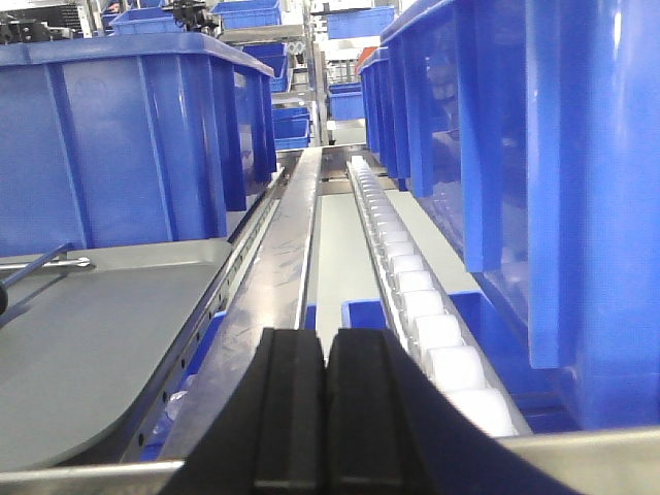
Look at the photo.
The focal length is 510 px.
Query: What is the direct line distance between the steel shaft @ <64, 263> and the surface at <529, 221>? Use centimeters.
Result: approx 32.3 cm
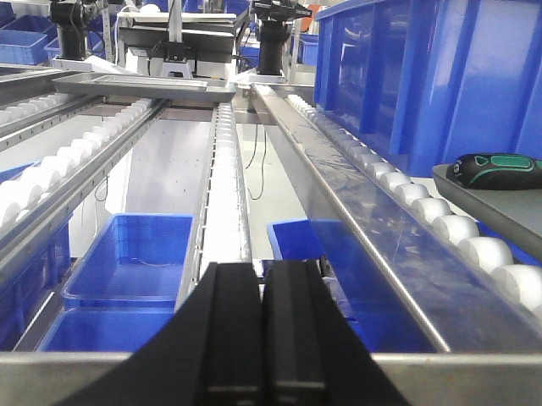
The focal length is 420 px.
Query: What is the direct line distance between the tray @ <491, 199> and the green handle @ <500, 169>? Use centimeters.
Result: approx 3.4 cm
